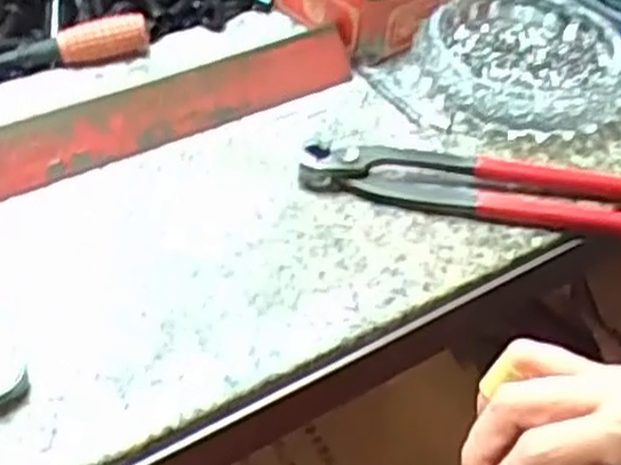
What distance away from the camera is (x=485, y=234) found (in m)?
0.448

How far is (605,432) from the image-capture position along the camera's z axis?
317 mm

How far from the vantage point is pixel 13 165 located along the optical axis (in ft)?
1.444

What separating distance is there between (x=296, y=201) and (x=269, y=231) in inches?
1.13

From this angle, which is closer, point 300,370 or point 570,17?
point 300,370

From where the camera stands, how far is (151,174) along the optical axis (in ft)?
1.514

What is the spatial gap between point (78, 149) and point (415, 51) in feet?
0.710

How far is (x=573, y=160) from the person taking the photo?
500mm

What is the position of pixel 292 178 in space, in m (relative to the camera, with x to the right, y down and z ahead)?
(-0.010, -0.029, 0.460)

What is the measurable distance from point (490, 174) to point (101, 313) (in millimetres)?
220

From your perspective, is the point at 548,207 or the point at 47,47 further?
the point at 47,47

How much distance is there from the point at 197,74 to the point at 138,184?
0.243ft

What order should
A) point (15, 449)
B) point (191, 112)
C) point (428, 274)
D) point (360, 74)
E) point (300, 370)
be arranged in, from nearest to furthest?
1. point (15, 449)
2. point (300, 370)
3. point (428, 274)
4. point (191, 112)
5. point (360, 74)

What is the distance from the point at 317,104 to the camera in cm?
51.0

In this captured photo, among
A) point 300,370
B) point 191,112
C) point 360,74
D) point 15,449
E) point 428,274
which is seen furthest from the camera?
point 360,74

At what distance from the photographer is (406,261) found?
0.430 meters

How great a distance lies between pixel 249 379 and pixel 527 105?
0.234 meters

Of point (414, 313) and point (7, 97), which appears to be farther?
point (7, 97)

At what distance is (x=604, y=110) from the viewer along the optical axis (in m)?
0.504

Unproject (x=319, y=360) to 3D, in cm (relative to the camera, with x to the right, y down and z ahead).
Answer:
(0.4, 5.8, 38.6)

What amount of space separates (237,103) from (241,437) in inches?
8.22

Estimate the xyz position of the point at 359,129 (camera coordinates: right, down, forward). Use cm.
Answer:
(2.9, -6.0, 50.5)

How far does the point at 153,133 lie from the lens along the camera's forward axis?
47.2 centimetres
